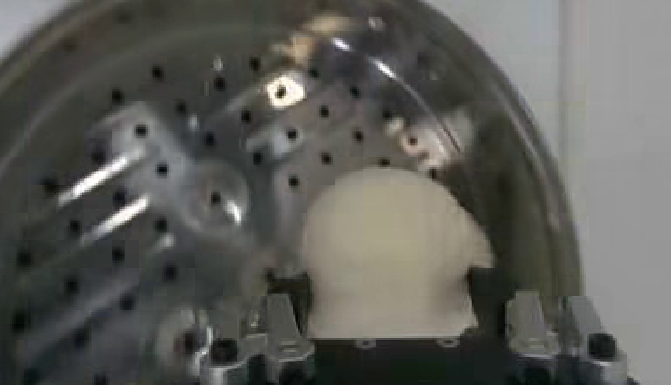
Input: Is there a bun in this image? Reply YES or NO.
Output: YES
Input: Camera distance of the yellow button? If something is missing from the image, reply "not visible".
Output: not visible
